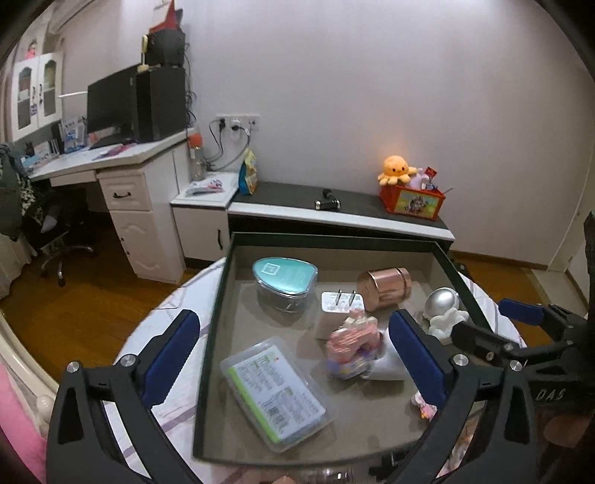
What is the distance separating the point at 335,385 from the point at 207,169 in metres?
1.347

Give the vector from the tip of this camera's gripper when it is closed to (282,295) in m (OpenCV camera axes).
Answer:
(-0.010, 0.016, 0.096)

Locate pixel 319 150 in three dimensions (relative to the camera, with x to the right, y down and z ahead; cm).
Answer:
(15.0, -51.9, 117.6)

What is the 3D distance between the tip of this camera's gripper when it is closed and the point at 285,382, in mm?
75

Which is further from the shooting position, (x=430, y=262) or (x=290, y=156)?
(x=290, y=156)

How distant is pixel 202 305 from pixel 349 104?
118.0cm

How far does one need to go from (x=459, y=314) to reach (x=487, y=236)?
186.8 cm

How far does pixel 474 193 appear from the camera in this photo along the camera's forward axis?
3.918 ft

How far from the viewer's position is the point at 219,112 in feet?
3.513

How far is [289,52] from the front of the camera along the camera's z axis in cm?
85.5

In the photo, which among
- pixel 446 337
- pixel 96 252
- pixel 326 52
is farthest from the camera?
pixel 96 252

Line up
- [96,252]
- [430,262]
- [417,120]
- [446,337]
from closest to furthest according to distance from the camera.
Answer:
1. [446,337]
2. [430,262]
3. [417,120]
4. [96,252]

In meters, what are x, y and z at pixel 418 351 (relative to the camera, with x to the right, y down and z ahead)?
(0.051, 0.043, 0.075)

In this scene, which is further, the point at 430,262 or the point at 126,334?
the point at 126,334

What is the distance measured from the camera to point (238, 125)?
1.102 m

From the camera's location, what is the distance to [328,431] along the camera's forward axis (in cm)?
14.4

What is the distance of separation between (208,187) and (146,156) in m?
0.384

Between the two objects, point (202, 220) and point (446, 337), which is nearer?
point (446, 337)

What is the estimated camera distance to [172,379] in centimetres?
7.1

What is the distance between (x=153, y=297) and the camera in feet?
3.463

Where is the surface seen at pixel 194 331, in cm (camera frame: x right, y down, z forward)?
(-4.7, 4.2, 9.9)

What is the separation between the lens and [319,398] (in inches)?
5.66

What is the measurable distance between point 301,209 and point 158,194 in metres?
0.672

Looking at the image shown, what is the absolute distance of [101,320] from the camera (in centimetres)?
86.1

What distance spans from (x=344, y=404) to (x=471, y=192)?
1658 millimetres

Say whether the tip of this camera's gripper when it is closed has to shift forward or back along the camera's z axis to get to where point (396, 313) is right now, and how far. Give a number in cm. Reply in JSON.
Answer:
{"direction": "back", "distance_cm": 2.9}

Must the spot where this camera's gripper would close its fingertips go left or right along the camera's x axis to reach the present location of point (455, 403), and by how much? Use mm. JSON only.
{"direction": "right", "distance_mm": 48}
